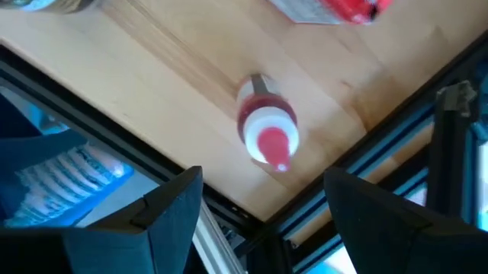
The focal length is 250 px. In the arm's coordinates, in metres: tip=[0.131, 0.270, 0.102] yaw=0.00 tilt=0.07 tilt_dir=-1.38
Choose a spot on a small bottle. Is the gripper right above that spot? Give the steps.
Small bottle: at (267, 119)
Going straight down, the gripper lands at: (264, 163)
Offset right in the image ≈ 0.002 m
Offset up in the image ≈ 0.020 m
Image right, in the arm's axes = (cos(yaw), sin(yaw)) = (cos(0.00), sin(0.00)) = (1.000, 0.000)
Image up, in the arm's axes = (-sin(yaw), cos(yaw)) = (0.000, 1.000)
Move = offset right * image right + offset up * image up = 0.002 * (1.000, 0.000) + 0.020 * (0.000, 1.000) = (0.002, 0.020) m
Goal = tip + move = (0.131, 0.270) + (0.002, 0.020) = (0.133, 0.290) m
Length of the move = sqrt(0.002^2 + 0.020^2) = 0.02010 m
Lined up (within 0.02 m)? 0.02010 >= 0.02, so no
